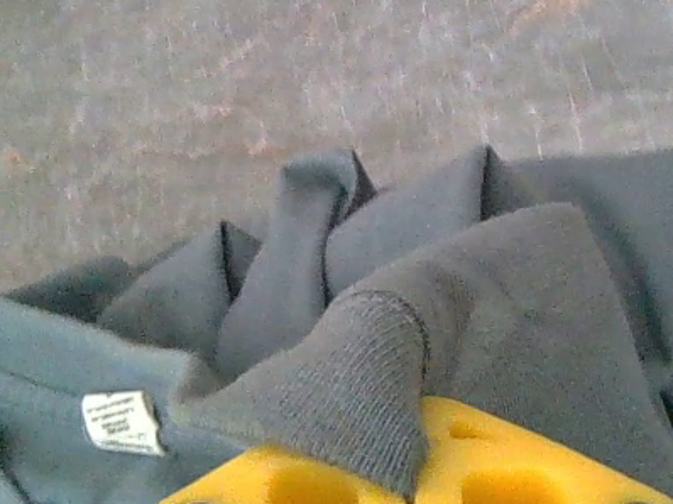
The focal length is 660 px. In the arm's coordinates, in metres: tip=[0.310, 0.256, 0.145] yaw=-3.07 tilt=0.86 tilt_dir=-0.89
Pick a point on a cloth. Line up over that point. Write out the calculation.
Cloth: pixel (523, 290)
Where the gripper would land: (418, 430)
Error right in the image ≈ 0.003 m
Error up in the image ≈ 0.021 m
Image right, in the arm's axes = (cos(yaw), sin(yaw)) = (cos(-3.07), sin(-3.07)) = (-0.997, -0.072)
Image up, in the arm's axes = (-sin(yaw), cos(yaw)) = (0.072, -0.997)
Move = error right × image right + error up × image up = 0.003 × (-0.997, -0.072) + 0.021 × (0.072, -0.997) = (-0.001, -0.021) m
Goal = tip + move = (0.310, 0.256) + (-0.001, -0.021) = (0.309, 0.235) m
Distance to move = √((-0.001)² + (-0.021)²) = 0.021 m
Lined up already (within 0.02 m)? 0.021 ≥ 0.02, so no
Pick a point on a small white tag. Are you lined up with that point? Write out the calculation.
Small white tag: pixel (122, 425)
Where the gripper would land: (418, 430)
Error right in the image ≈ -0.103 m
Error up in the image ≈ -0.010 m
Image right, in the arm's axes = (cos(yaw), sin(yaw)) = (cos(-3.07), sin(-3.07)) = (-0.997, -0.072)
Image up, in the arm's axes = (-sin(yaw), cos(yaw)) = (0.072, -0.997)
Move = error right × image right + error up × image up = -0.103 × (-0.997, -0.072) + (-0.010) × (0.072, -0.997) = (0.102, 0.017) m
Goal = tip + move = (0.310, 0.256) + (0.102, 0.017) = (0.412, 0.273) m
Distance to move = √(0.102² + 0.017²) = 0.103 m
Lined up (within 0.02 m)? 0.103 ≥ 0.02, so no
